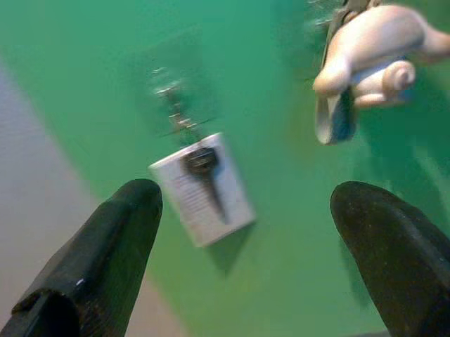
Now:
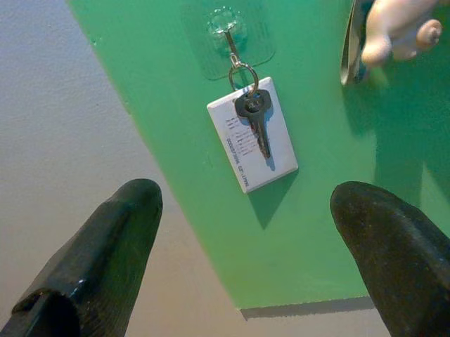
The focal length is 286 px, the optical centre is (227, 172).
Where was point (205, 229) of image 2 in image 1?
[162, 284]
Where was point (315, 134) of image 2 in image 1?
[268, 187]
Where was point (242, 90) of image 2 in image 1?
[189, 149]
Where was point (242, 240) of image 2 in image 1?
[202, 293]
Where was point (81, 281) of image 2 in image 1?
on the gripper
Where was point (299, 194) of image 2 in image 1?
[257, 246]
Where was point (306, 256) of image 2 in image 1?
[270, 306]
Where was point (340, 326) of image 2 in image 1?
out of view
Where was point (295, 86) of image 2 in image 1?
[244, 142]
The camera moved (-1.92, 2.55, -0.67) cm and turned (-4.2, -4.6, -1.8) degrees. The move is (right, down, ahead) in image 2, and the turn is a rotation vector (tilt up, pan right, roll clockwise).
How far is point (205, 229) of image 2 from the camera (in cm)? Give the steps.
Same point in image 1: (162, 284)
Lens distortion: small
Corrected for the turn = (162, 284) rotated by (4.2, 4.6, 1.8) degrees = (184, 257)
Disparity in y = 257 - 229 = 28 px
Pixels from centre = 257 - 172 = 85 px
Depth = (focal length * move down - pixels from centre * move ahead) / disparity = (286 * 2.55 - 85 * (-0.67)) / 28 = (729.3 - (-56.95)) / 28 = 786.25 / 28 = 28.1 cm
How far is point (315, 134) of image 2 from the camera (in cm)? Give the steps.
Same point in image 1: (268, 187)
Lens distortion: small
Corrected for the turn = (268, 187) rotated by (4.2, 4.6, 1.8) degrees = (292, 168)
Disparity in y = 168 - 134 = 34 px
Pixels from centre = 168 - 172 = -4 px
Depth = (focal length * move down - pixels from centre * move ahead) / disparity = (286 * 2.55 - (-4) * (-0.67)) / 34 = (729.3 - 2.68) / 34 = 726.62 / 34 = 21.4 cm
